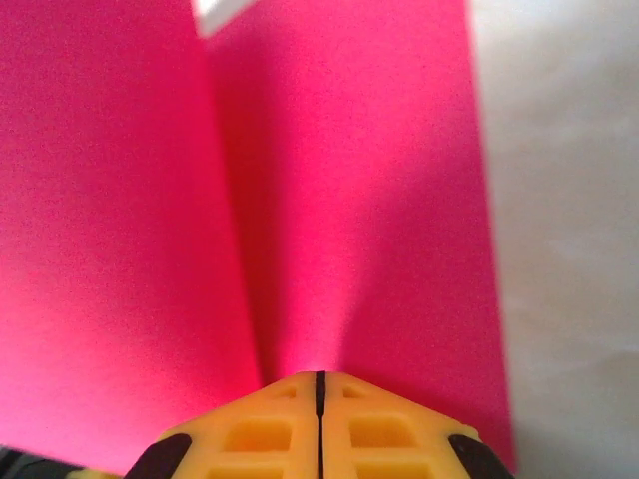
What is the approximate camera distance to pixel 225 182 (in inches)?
4.15

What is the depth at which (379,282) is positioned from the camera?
81 millimetres

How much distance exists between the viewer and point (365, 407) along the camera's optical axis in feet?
0.236

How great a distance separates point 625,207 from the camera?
50 millimetres

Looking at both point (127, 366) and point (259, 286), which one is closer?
point (127, 366)

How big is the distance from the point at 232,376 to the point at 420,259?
6.1 cm

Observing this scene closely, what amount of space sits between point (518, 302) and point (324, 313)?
0.147 ft

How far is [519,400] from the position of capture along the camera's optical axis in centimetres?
6.7

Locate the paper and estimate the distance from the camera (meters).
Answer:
(349, 200), 0.081 meters

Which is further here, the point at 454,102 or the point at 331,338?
the point at 331,338

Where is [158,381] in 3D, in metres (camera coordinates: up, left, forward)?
(-0.032, 0.037, 0.090)

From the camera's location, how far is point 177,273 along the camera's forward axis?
9.0 centimetres

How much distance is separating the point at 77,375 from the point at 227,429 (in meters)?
0.039

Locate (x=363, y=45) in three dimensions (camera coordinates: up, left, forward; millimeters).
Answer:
(36, -8, 70)

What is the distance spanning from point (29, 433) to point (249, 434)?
0.049m

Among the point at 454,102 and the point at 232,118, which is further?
the point at 232,118

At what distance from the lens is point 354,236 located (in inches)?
3.25

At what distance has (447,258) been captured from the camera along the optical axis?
7.0 cm
